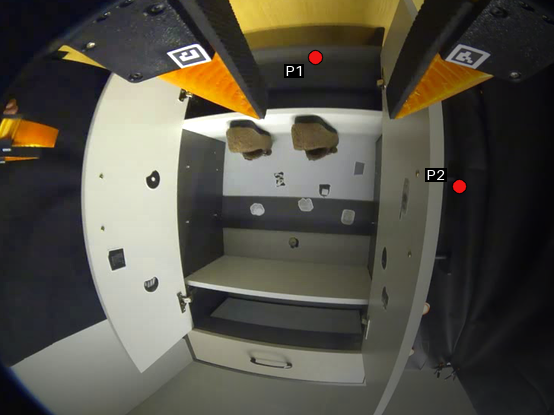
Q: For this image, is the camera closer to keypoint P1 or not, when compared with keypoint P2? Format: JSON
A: {"result": true}
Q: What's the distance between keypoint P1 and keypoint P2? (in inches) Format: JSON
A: {"result_in": 25.0}
